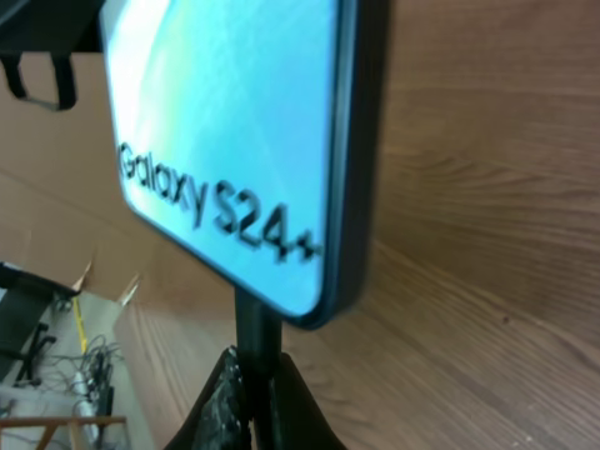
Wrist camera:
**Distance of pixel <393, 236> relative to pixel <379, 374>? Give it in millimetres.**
Around 151 millimetres.

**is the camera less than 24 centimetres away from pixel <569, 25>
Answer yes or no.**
No.

